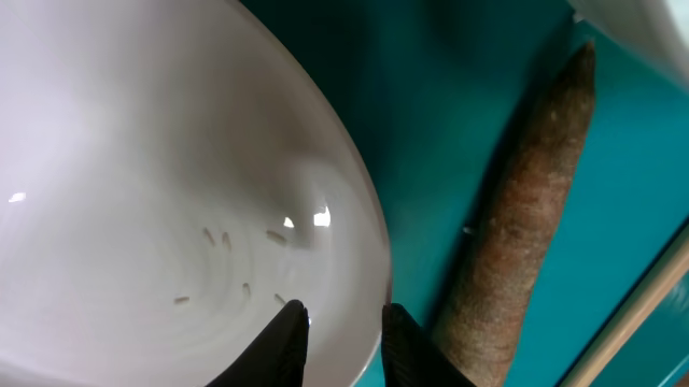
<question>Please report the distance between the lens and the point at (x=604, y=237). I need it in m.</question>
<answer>0.112 meters</answer>
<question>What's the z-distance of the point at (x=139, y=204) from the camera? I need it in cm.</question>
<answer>10.2 centimeters</answer>
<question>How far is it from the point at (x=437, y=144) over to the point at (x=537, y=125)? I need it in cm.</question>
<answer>2.5 centimeters</answer>
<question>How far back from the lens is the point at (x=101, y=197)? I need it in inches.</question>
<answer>4.0 inches</answer>
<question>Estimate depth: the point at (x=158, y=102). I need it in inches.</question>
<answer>3.6 inches</answer>
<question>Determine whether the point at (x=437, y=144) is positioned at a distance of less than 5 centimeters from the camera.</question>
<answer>nope</answer>
